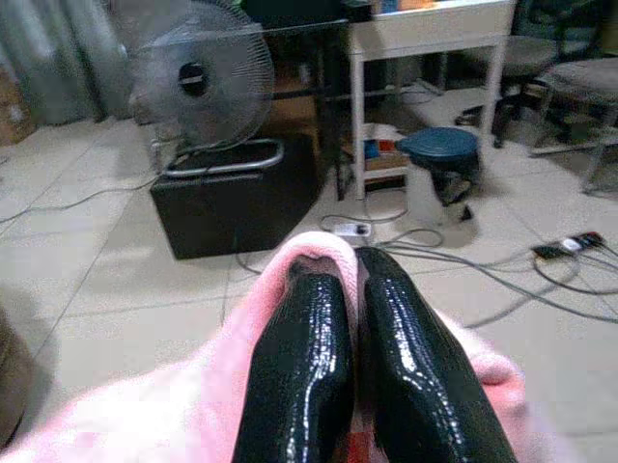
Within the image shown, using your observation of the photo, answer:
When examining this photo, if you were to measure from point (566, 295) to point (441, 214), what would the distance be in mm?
423

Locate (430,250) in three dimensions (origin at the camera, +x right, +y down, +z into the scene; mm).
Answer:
(389, 69, 1265)

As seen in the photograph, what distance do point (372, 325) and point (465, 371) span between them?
0.054ft

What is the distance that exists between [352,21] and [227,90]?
1.391ft

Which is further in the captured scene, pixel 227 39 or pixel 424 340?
pixel 227 39

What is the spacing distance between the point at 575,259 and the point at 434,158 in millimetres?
509

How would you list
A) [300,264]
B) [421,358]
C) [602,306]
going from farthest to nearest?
[602,306] > [300,264] > [421,358]

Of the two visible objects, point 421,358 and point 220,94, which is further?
point 220,94

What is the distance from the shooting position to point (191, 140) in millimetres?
1205

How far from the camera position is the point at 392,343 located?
2.49 inches

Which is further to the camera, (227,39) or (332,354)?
(227,39)

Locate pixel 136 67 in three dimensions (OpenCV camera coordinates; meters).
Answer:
(-0.493, -0.463, 1.119)

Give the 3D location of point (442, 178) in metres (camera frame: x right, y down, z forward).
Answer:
(0.411, -0.154, 1.210)

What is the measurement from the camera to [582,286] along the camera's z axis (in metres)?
1.07

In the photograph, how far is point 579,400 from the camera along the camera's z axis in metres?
0.86

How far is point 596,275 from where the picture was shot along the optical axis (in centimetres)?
110.3

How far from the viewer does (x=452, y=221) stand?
1.33 meters

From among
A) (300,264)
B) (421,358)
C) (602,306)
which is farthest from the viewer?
(602,306)

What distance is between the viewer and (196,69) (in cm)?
107.7

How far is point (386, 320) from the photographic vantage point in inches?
2.64

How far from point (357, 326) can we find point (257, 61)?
1117mm

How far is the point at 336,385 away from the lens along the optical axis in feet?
0.19

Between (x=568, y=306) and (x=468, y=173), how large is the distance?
45.2 cm
